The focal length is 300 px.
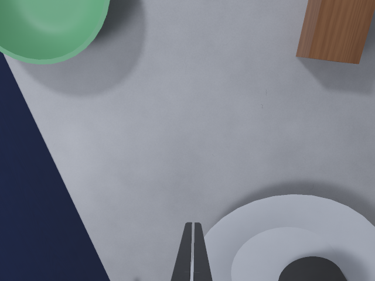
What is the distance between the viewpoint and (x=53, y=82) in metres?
0.22

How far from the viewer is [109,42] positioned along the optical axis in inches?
8.40

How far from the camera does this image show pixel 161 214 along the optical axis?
251 mm

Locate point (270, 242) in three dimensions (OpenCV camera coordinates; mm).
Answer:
(68, 85, 248)

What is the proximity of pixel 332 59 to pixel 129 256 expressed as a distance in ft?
0.73

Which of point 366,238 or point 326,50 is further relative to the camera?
point 366,238

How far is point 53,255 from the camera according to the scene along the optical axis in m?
0.74

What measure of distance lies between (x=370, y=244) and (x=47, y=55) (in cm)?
27.2

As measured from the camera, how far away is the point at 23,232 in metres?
0.66

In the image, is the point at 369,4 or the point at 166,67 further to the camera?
the point at 166,67

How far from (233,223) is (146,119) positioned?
105mm

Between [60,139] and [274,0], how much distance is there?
0.19m

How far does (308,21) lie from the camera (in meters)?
0.19

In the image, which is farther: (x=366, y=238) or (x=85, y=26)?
(x=366, y=238)

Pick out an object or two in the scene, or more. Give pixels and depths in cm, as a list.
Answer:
- block (336, 30): 17.7 cm
- plate (289, 238): 24.6 cm

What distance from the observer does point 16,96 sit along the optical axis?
30.44 inches

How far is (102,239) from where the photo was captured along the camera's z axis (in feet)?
0.86

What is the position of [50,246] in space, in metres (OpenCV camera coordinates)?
(-0.337, 0.262, 0.737)
